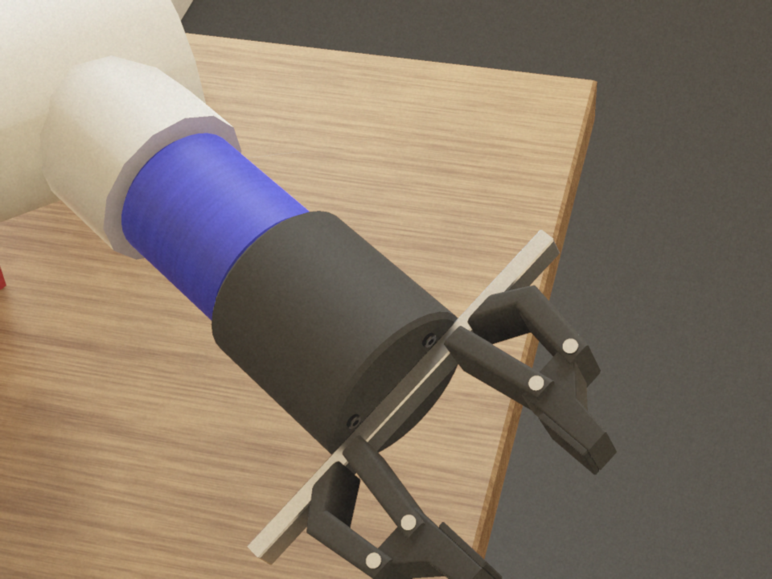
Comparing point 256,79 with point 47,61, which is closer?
point 47,61

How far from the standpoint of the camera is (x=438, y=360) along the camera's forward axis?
0.458 m

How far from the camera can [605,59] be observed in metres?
1.956

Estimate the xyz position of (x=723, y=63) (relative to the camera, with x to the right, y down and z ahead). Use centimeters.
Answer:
(44.2, -29.6, 193.7)

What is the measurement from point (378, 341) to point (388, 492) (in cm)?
4.5

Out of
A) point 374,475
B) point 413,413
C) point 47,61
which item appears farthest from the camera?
point 47,61

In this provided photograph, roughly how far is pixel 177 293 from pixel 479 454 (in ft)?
0.557

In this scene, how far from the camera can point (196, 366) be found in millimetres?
657

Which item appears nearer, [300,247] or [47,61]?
[300,247]

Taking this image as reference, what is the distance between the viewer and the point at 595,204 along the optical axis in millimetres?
1753

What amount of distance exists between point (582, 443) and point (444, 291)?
26.0 centimetres

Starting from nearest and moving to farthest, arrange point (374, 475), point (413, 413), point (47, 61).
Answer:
point (374, 475) → point (413, 413) → point (47, 61)

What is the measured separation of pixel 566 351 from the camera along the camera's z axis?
43.7 cm

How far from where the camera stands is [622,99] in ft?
6.212

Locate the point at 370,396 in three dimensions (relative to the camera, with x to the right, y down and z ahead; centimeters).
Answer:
(-0.5, 3.3, 45.2)

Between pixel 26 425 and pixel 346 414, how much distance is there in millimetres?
238

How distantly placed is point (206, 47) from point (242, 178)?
14.06 inches

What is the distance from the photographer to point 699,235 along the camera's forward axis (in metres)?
1.708

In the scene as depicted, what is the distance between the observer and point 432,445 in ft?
2.030

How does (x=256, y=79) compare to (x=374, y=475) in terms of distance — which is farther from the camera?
(x=256, y=79)

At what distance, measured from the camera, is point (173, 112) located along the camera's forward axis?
1.645 feet

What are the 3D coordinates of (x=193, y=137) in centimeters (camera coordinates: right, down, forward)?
(-6.5, -5.2, 50.2)

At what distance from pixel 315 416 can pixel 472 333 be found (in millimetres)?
54
